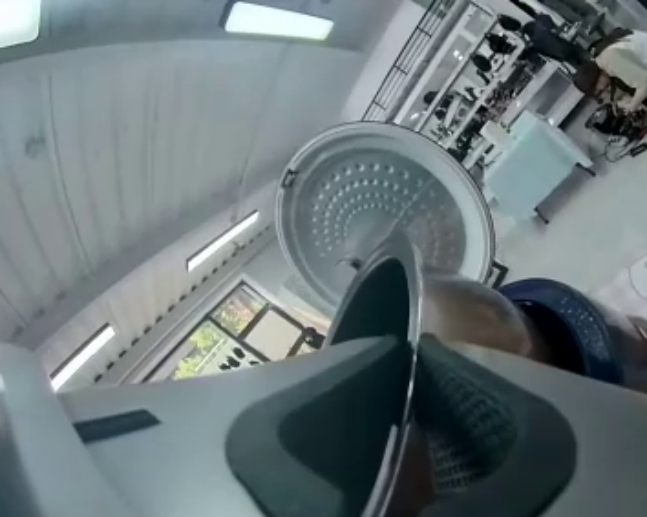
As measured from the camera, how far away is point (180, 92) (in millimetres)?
1881

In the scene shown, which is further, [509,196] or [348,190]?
[509,196]

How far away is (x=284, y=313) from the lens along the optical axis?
16.942ft

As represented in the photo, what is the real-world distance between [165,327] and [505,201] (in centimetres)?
484.8

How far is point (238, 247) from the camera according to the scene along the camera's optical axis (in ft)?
17.26

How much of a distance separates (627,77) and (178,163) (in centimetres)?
357.9

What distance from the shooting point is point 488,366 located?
0.251 ft

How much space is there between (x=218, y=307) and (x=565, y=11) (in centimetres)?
653.2

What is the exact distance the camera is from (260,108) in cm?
279.8

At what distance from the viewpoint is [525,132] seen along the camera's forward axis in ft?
4.67

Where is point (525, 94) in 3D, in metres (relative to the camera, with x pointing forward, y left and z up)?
(2.203, -2.227, 1.864)

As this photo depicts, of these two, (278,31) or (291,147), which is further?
(291,147)

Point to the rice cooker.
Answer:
(583, 322)

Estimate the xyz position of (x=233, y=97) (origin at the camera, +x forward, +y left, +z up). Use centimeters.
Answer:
(237.1, 92.0, 143.4)

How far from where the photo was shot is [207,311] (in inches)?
187.39

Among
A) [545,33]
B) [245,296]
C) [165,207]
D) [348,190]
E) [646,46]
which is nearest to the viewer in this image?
[348,190]

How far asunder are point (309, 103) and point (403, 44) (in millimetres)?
1810

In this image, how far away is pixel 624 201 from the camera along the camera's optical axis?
3.176 ft
